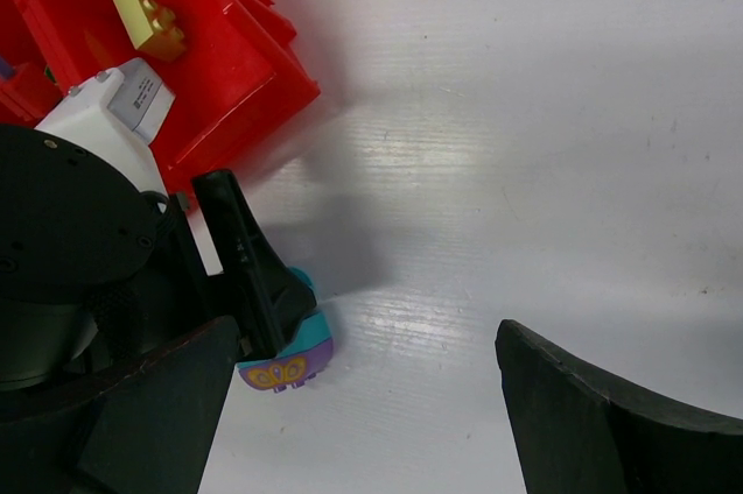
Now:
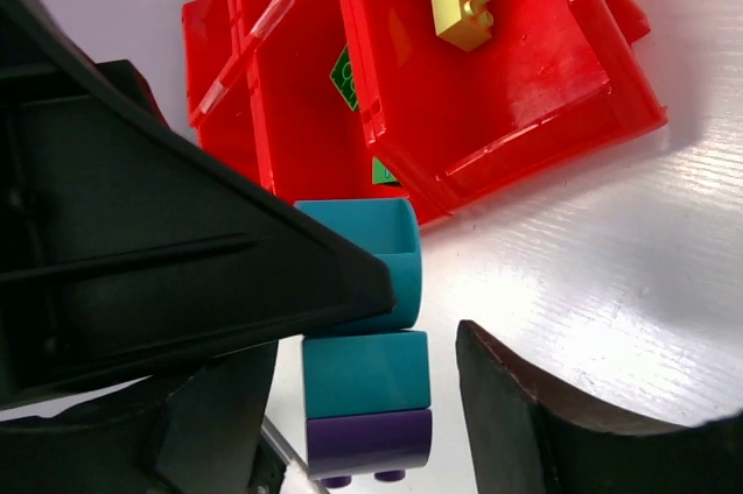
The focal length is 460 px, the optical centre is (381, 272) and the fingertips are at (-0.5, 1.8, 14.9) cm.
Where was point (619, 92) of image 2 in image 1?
[285, 78]
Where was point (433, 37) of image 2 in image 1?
[133, 51]
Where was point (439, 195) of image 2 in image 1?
[175, 181]
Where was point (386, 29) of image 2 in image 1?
[85, 47]
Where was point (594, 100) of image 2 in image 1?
[268, 84]
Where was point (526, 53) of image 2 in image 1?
[218, 57]
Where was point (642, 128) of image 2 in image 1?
[305, 102]
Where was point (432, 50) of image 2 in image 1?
[135, 62]
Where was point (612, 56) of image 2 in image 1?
[268, 50]
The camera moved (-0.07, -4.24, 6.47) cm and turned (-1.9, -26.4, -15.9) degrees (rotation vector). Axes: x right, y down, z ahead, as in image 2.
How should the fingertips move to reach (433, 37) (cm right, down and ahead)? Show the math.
In image 1: (133, 51)
Lens distortion: small, but the shift is too small to rely on once the turn is undone
Estimated depth ≈ 28.4 cm
Right of the camera ≈ 3.3 cm
Down from the camera ≈ -14.7 cm
From the fingertips = (right, down, depth) - fingertips = (3.3, -14.7, 28.4) - (-0.5, 1.8, 14.9) = (3.8, -16.5, 13.5) cm
Between the fingers? no
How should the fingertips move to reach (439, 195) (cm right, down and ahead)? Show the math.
In image 1: (175, 181)
Lens distortion: small
Without the rotation = (175, 181) rotated by (1.9, 26.4, 15.9) degrees = (428, 151)
Parallax in y = 151 - 195 = -44 px
Pixels from centre = 151 - 272 = -121 px
Depth = (focal length × move down - pixels from centre × move ahead) / parallax = (460 × (-4.24) - (-121) × 6.47) / (-44) = (-1950.4 - (-782.87)) / (-44) = -1167.53 / (-44) = 26.5 cm
Right of the camera = (x - centre x) × depth / focal length = (439 - 381) × 26.5 / 460 = 3.3 cm
Down from the camera = (y - centre y) × depth / focal length = (195 - 272) × 26.5 / 460 = -4.4 cm
From the fingertips = (right, down, depth) - fingertips = (3.3, -4.4, 26.5) - (-0.5, 1.8, 14.9) = (3.8, -6.2, 11.6) cm
Between the fingers? no
